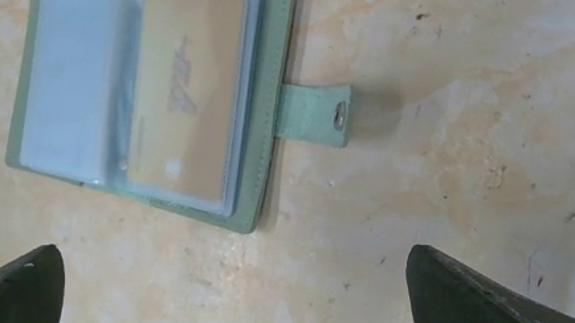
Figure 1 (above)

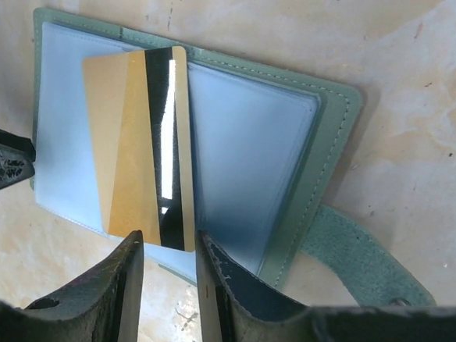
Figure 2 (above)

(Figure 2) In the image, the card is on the left.
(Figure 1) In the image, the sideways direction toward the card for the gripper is left.
